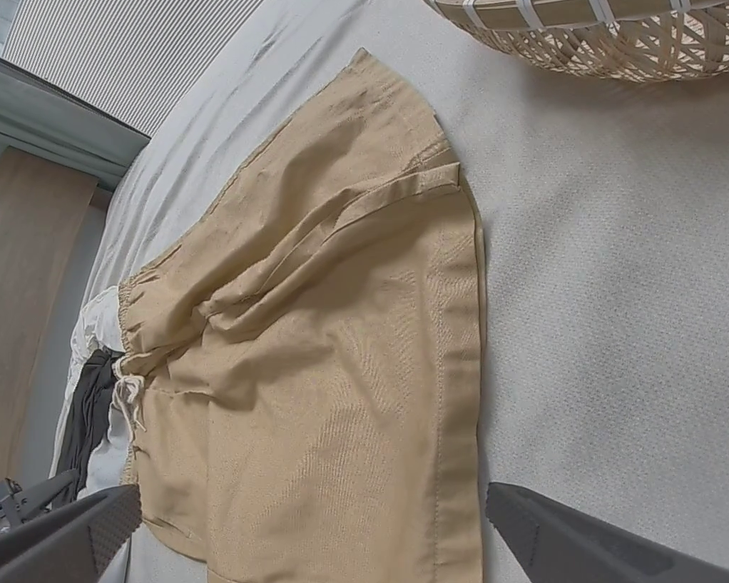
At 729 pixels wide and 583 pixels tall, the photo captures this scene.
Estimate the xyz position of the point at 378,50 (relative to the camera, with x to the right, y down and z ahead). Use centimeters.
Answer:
(2.0, -24.0, 33.5)

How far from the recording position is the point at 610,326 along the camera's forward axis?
142mm

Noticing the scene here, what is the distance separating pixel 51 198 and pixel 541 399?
4.903 feet

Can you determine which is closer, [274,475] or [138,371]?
[274,475]

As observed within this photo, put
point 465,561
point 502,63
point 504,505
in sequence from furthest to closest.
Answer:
point 502,63
point 465,561
point 504,505

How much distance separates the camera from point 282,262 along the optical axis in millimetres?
257

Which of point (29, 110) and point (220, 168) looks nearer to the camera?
point (220, 168)

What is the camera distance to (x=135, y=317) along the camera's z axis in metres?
0.404

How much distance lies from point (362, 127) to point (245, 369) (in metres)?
0.221

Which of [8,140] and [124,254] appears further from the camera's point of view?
[8,140]

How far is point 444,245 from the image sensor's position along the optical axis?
202mm

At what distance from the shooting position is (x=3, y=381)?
0.674 meters

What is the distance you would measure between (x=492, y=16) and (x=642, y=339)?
150 mm

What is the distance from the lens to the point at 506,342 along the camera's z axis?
173 millimetres

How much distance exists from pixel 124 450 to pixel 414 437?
44.0 cm

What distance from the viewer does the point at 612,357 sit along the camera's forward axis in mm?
138

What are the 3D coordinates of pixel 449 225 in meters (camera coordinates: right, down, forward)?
(0.047, -0.036, 0.201)

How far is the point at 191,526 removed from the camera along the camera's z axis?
0.274m

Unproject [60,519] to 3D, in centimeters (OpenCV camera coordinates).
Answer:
(-5.9, 4.6, 5.0)

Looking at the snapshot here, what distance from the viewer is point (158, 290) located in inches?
16.91

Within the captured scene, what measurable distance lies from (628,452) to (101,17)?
148.7cm

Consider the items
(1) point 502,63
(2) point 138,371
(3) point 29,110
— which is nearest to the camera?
(1) point 502,63

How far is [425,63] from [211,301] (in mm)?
272
